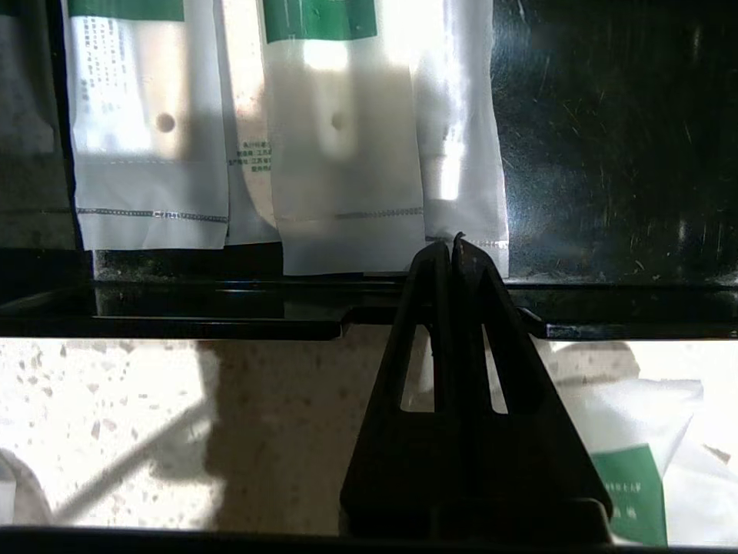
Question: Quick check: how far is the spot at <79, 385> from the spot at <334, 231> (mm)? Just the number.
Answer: 103

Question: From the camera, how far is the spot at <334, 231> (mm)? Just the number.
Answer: 140

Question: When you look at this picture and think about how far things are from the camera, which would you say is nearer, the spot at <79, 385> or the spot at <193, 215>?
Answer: spot at <193, 215>

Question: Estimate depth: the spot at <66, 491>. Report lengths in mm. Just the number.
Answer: 175

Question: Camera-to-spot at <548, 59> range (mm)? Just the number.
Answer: 146

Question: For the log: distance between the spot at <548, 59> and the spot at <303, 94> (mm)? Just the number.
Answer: 75

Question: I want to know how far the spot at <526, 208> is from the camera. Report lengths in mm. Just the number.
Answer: 152

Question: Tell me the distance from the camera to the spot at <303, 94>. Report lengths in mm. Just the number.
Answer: 132

